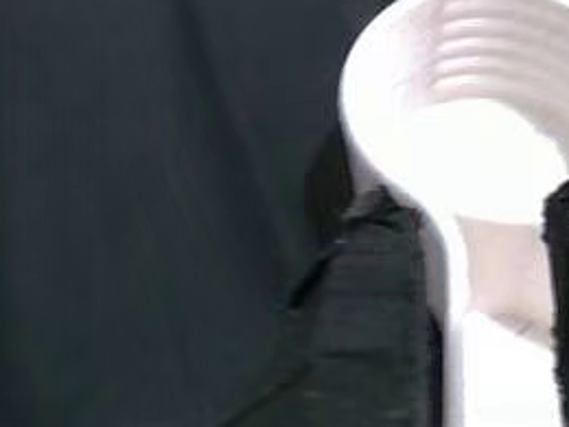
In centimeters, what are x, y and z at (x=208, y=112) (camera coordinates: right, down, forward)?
(-2.2, -3.0, 27.4)

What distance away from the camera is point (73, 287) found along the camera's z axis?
25.0cm

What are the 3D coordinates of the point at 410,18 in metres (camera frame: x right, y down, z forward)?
(0.030, -0.047, 0.211)

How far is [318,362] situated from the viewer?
0.066m

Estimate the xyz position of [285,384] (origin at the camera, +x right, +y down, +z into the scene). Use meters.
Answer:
(0.000, 0.012, 0.065)

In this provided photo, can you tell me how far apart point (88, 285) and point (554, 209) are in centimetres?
17.7

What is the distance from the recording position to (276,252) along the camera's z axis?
0.241 meters

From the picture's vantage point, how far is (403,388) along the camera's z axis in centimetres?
6.9

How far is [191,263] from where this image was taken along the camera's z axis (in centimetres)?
24.5

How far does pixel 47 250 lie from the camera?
0.258 metres

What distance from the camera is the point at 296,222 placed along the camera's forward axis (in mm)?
244

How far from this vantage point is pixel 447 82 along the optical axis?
0.201 m

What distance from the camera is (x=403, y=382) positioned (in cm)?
6.9

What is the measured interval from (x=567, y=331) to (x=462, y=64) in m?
0.122

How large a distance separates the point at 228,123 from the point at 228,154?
0.039ft
